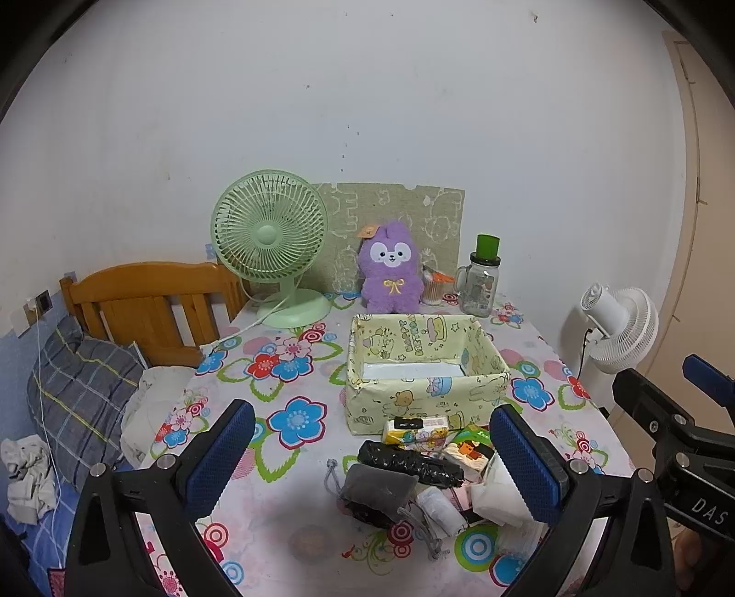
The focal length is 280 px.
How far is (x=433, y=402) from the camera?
0.312m

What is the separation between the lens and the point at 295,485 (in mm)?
279

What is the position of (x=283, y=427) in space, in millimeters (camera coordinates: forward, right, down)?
(355, -120, 146)

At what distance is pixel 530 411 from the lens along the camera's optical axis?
0.371m

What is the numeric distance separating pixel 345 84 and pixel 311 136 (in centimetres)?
15.8

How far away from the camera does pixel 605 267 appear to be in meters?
0.713

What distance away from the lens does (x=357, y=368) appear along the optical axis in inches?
14.08

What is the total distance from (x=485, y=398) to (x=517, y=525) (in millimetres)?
163

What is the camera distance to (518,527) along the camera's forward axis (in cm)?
21.6

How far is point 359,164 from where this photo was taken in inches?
23.35

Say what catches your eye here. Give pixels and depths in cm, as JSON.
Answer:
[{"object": "grey drawstring pouch", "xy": [377, 489], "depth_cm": 23.6}, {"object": "black crinkled bag", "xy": [409, 464], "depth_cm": 26.9}, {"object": "purple plush", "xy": [391, 271], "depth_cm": 60.5}, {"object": "wooden bed headboard", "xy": [152, 303], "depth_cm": 70.2}, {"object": "green lid", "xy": [488, 247], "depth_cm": 56.7}, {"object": "open yellow cartoon-print box", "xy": [425, 368], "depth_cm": 45.6}]

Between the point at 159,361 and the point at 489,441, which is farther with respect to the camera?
the point at 159,361

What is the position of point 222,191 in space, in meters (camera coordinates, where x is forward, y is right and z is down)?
(0.598, -0.381, -0.334)

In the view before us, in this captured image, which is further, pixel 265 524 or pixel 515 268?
pixel 515 268

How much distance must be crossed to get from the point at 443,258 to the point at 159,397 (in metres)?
0.774

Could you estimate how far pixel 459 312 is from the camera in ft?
2.151

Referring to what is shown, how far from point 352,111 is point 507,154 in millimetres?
402

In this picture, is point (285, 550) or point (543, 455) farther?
point (285, 550)
